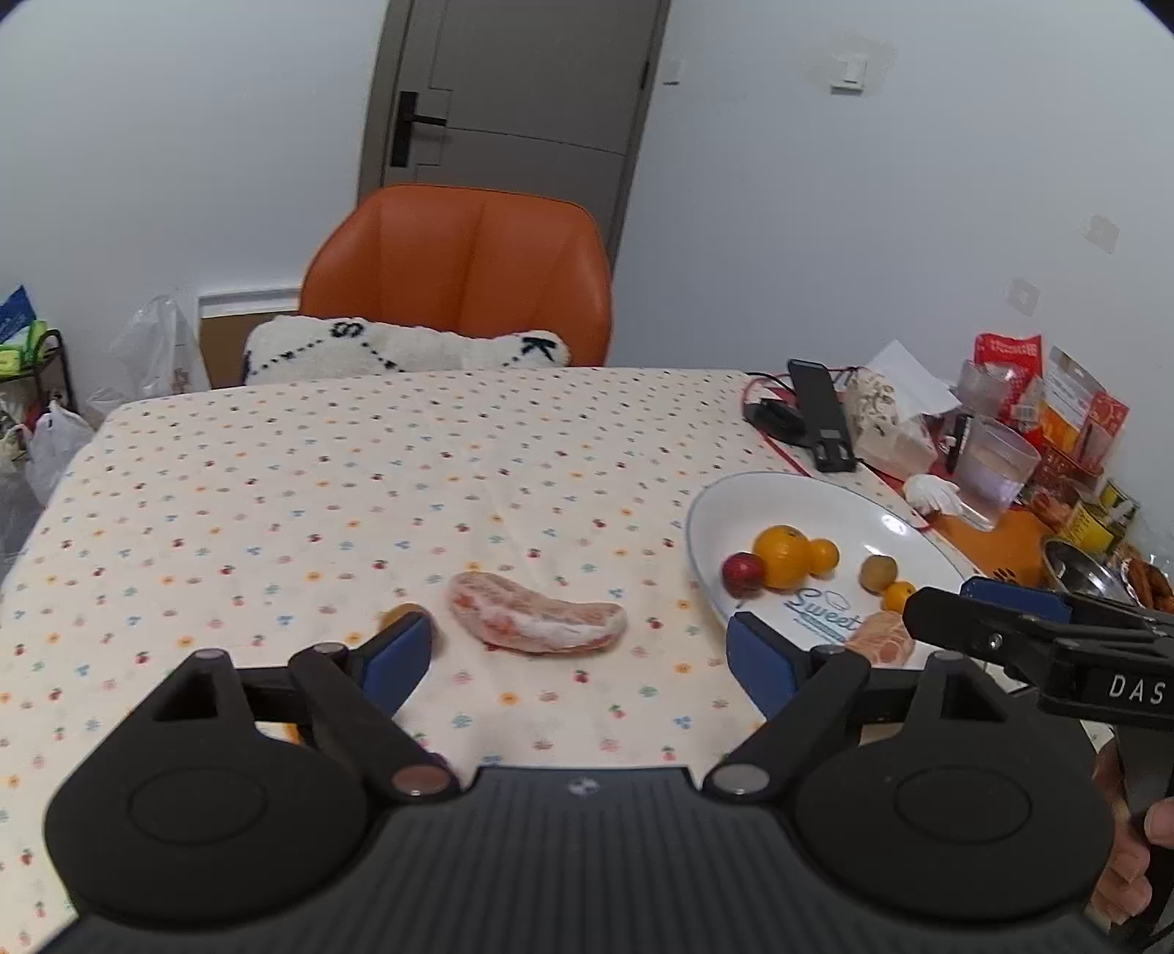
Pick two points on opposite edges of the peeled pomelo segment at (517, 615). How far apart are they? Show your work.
Real span ≈ 8.7 cm
Opposite edges: (446, 598), (617, 641)
Span in the image = √((617 − 446)² + (641 − 598)²) = 176 px
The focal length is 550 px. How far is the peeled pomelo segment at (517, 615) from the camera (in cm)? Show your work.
Distance = focal length × real span / span in the image = 550 × 8.7 / 176 = 27.2 cm
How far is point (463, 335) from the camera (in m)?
0.825
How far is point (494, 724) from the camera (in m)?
0.219
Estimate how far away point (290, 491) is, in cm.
32.1
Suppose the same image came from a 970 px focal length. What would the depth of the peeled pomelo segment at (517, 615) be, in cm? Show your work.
Distance = focal length × real span / span in the image = 970 × 8.7 / 176 = 47.9 cm
